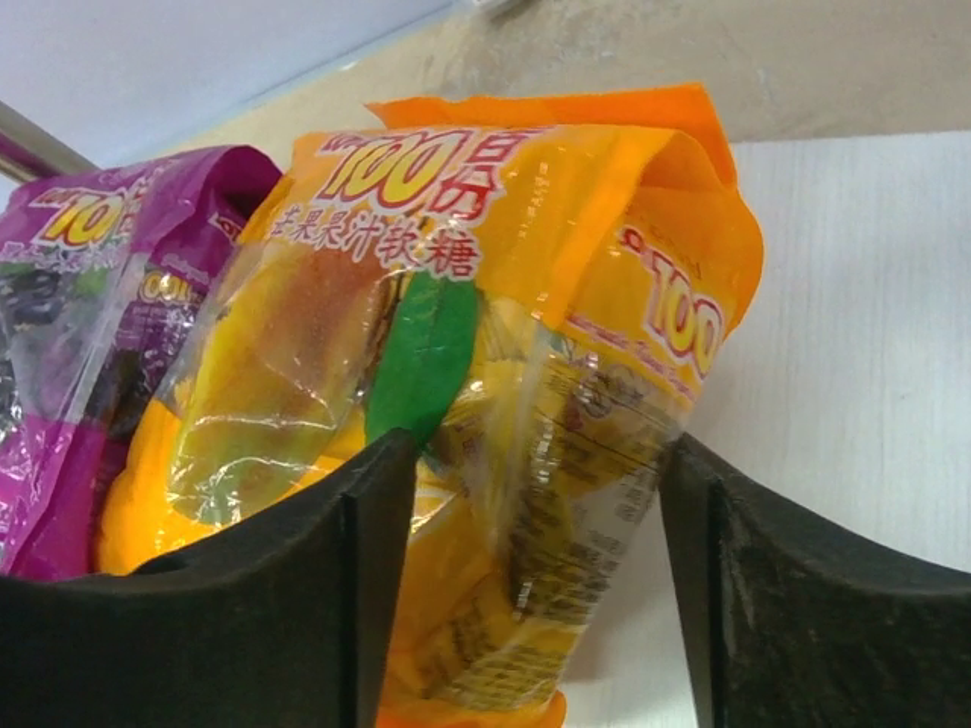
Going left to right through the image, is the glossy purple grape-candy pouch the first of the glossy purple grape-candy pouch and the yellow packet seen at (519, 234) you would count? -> yes
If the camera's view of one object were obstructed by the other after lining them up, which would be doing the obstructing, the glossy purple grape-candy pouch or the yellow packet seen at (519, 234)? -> the yellow packet
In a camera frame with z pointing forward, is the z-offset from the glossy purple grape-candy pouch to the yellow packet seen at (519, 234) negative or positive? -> negative
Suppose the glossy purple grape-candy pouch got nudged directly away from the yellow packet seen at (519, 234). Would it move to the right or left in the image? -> left
